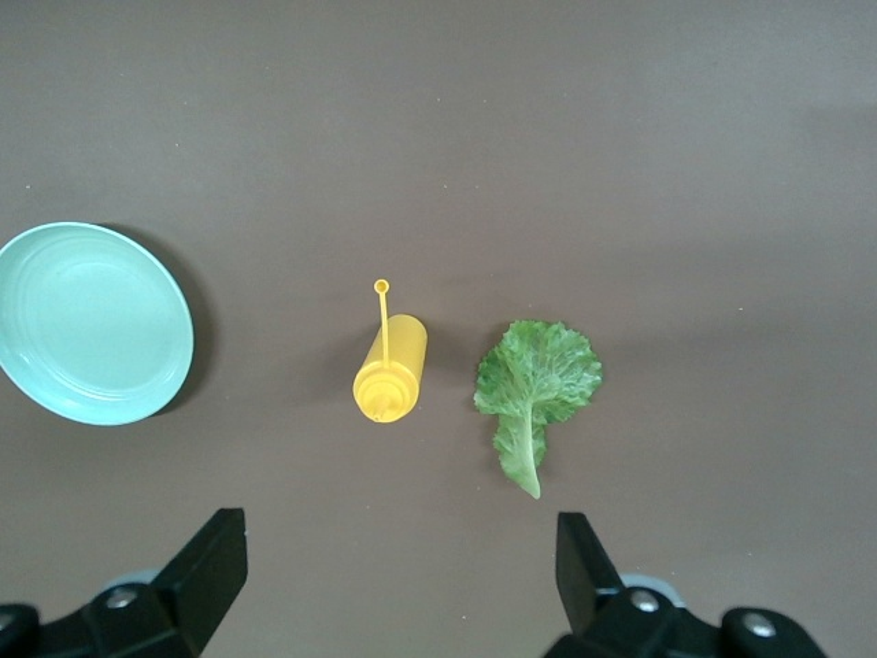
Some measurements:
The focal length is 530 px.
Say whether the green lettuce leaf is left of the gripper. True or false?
False
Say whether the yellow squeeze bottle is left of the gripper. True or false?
True
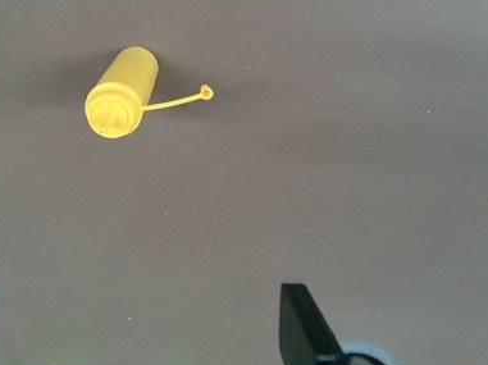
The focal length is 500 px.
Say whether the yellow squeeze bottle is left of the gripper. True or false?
True
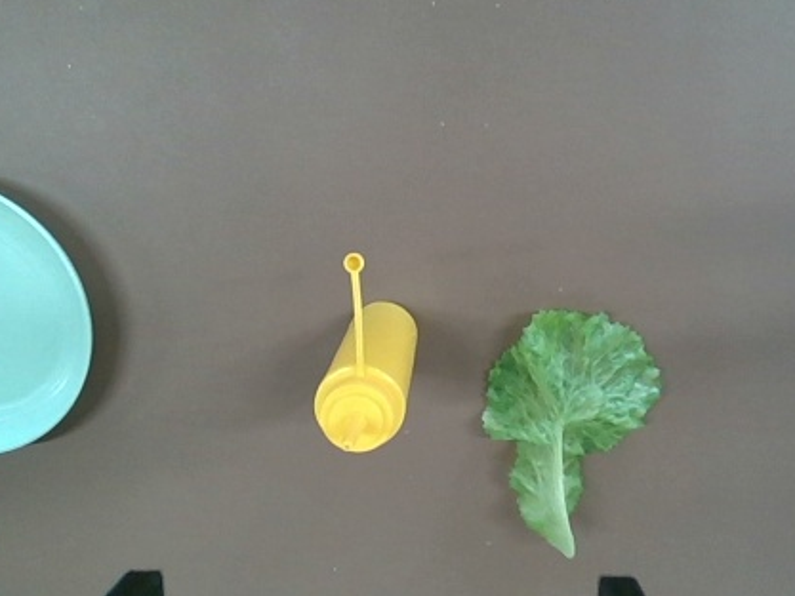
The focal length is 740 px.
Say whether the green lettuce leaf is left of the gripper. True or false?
False
